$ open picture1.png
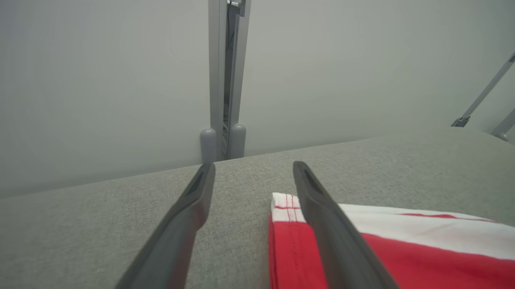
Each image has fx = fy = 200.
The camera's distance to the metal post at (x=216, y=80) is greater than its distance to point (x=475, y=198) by 0.203 metres.
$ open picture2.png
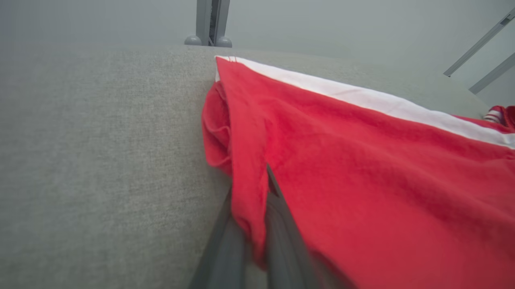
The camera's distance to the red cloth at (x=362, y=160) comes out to 0.140 metres.
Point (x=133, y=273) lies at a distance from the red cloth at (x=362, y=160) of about 0.147 metres.
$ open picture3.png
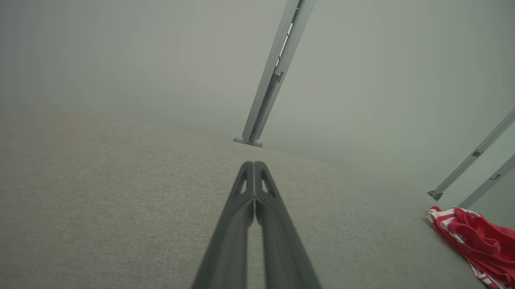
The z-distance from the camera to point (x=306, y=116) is 0.737 metres.
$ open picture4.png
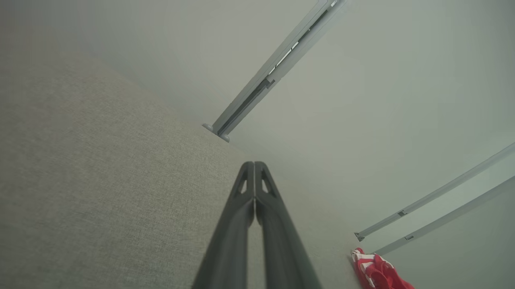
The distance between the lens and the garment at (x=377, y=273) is 0.406 metres.
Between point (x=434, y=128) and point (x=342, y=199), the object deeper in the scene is point (x=342, y=199).
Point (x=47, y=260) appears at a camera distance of 0.123 metres.
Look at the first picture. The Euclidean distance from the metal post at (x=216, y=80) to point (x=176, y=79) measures 0.081 metres.
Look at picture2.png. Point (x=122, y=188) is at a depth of 0.102 metres.
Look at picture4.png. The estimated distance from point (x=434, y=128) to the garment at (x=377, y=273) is 0.693 metres.
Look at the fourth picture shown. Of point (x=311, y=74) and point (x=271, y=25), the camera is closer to point (x=271, y=25).
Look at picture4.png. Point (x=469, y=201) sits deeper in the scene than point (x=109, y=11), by 0.378 metres.
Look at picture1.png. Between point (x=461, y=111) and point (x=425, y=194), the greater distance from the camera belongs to point (x=461, y=111).
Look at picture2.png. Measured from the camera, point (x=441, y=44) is 0.703 metres away.
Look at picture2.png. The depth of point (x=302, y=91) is 0.176 metres.
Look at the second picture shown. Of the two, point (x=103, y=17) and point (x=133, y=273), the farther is point (x=103, y=17).
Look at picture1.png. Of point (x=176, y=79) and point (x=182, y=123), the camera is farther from point (x=182, y=123).
